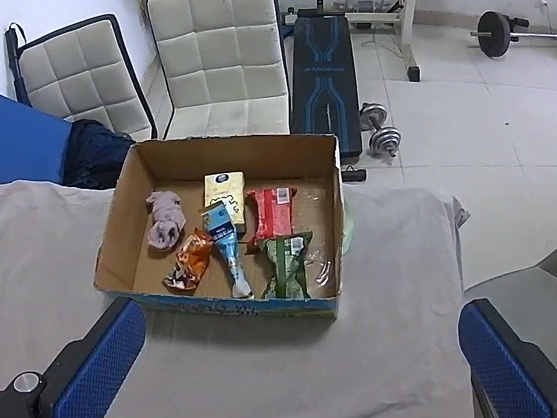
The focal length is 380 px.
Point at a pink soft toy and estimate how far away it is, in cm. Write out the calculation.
Location: (166, 218)
Opposite edges: (165, 190), (166, 253)
Span in the image = √((166 - 165)² + (253 - 190)²) = 63 px
Actual span ≈ 10.0 cm
Depth = focal length × actual span / span in the image = 380 × 10.0 / 63 = 60.3 cm
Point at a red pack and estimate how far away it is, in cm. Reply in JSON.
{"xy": [268, 210], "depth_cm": 57.3}
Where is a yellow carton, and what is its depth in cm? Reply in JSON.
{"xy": [225, 191], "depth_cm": 58.1}
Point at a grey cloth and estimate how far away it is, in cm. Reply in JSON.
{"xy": [26, 242], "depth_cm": 59.4}
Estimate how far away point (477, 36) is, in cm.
192.6
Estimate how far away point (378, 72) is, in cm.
188.7
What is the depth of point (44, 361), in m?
0.468
